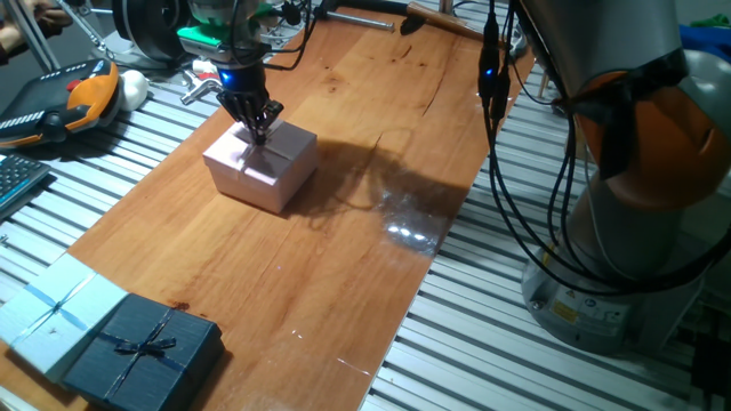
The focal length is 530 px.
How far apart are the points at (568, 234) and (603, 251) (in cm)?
5.2
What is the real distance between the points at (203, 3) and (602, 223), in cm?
61.3
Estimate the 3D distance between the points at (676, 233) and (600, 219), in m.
0.089
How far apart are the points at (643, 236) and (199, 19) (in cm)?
67.3
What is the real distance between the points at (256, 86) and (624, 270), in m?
0.606
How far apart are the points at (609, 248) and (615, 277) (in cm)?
4.2
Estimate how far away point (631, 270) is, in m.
0.658
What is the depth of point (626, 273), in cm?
66.1
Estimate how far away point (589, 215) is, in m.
0.682
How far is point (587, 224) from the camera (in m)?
0.681
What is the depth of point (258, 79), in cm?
85.5
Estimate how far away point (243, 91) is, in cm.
85.3
